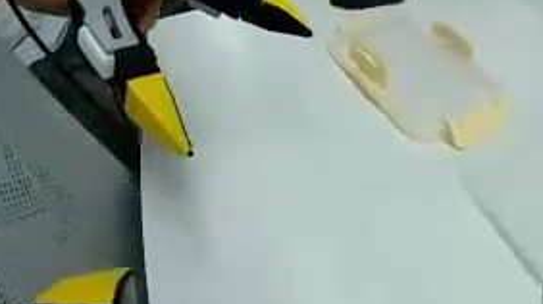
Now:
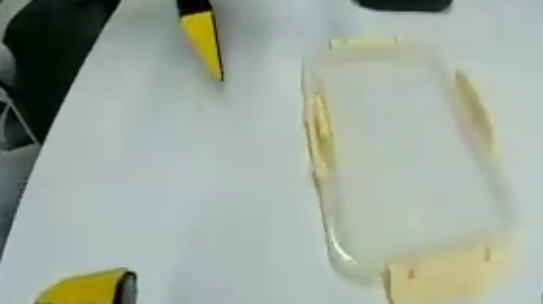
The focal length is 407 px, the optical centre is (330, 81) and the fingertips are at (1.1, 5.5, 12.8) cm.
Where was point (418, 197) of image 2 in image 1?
[439, 94]
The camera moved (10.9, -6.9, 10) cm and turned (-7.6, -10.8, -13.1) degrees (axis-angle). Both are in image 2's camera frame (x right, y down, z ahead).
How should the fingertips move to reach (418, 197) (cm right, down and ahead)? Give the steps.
Same point in image 1: (439, 94)
Lens distortion: small
With the camera's turn undone = (439, 94) rotated by (7.6, 10.8, 13.1) degrees = (526, 75)
Parallax in y = 75 - 197 = -122 px
Pixels from centre = 75 - 81 = -6 px
Depth = (focal length * move down - pixels from centre * move ahead) / parallax = (407 * (-6.9) - (-6) * 10) / (-122) = (-2808.3 - (-60)) / (-122) = -2748.3 / (-122) = 22.5 cm
Right of the camera ≈ 5.1 cm
Down from the camera ≈ 6.7 cm
Offset = (right, down, depth) - fingertips = (5.1, 6.7, 22.5) - (1.1, 5.5, 12.8) = (4.0, 1.2, 9.7) cm
Between the fingers? no
